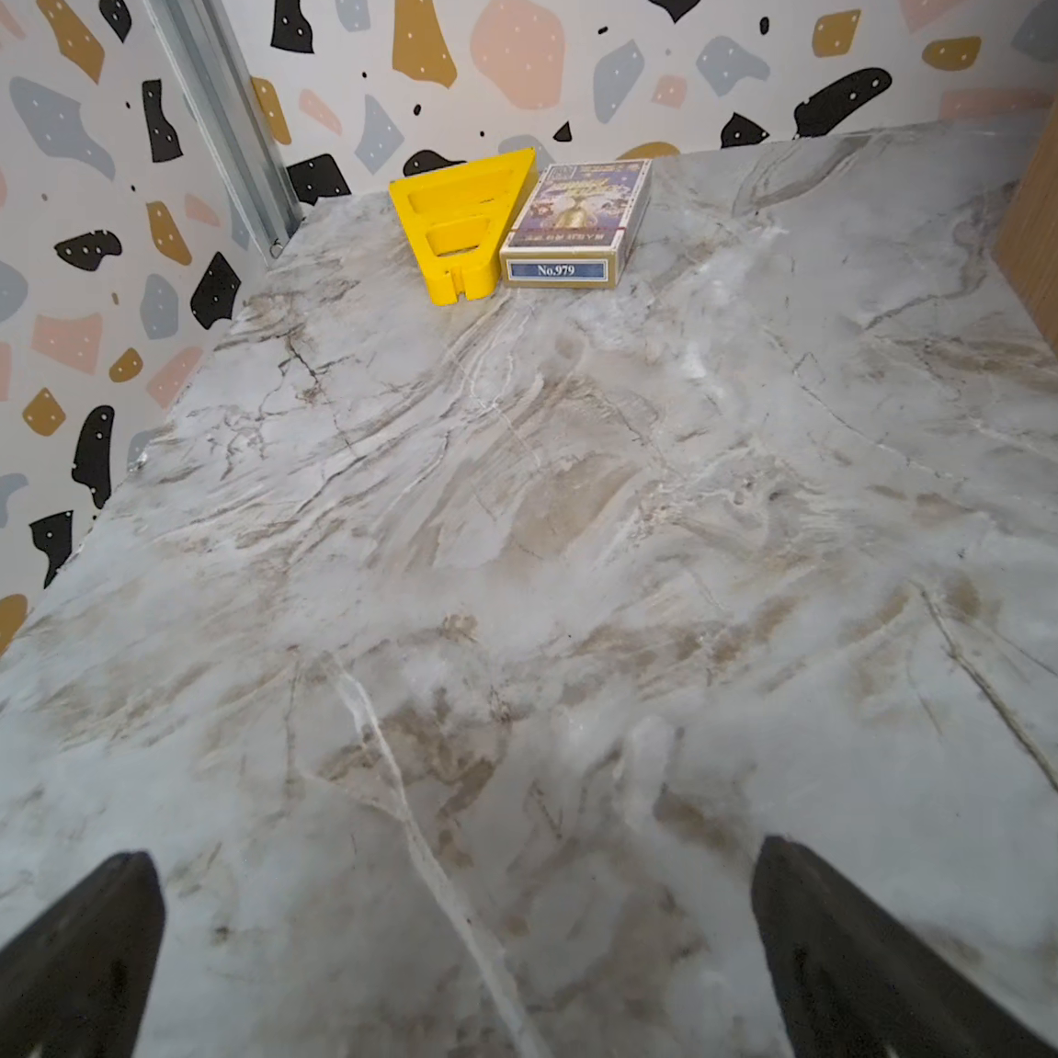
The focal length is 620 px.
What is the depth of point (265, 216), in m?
0.464
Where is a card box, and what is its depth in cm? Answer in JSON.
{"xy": [579, 222], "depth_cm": 31.8}
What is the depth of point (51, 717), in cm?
22.6
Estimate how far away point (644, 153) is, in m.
0.396
